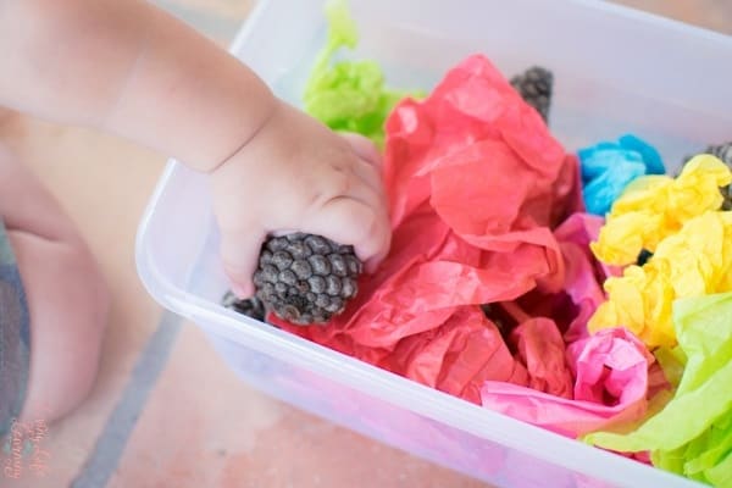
[request] Estimate the pinecone at x=306, y=277's real width, not how big it looks in the image.
[reply] About 3.7 centimetres
[request] i need the depth for the yellow tissue paper at x=659, y=209
[reply] About 53.8 centimetres
[request] Say the depth of the pinecone at x=306, y=277.
[reply] About 50.2 centimetres
